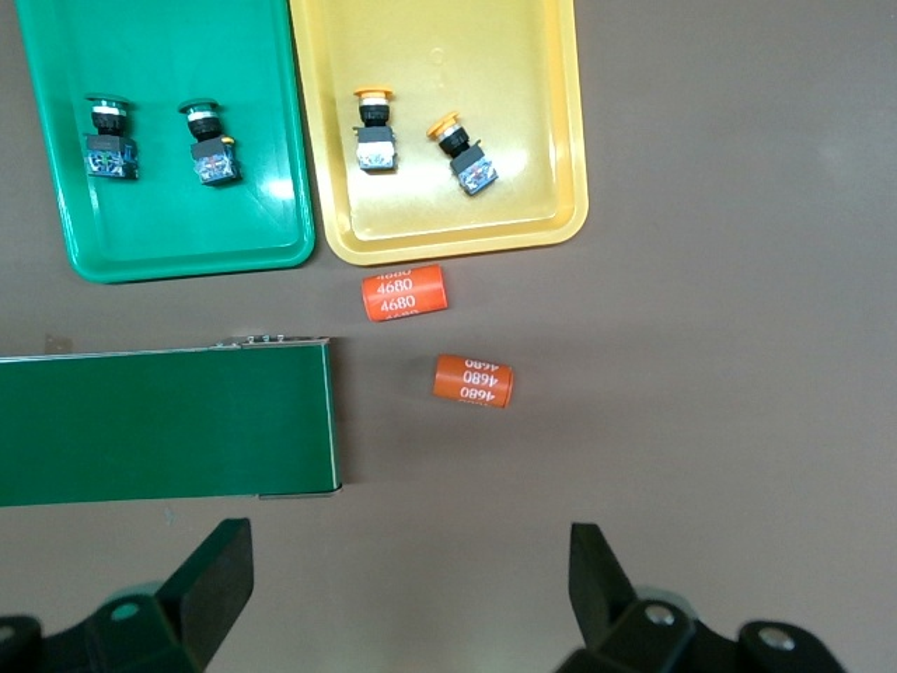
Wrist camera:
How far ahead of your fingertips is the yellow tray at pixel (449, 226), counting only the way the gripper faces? 42.5cm forward.
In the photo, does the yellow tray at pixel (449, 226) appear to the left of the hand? no
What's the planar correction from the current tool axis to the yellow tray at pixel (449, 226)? 1.2cm right, then 12.9cm up.
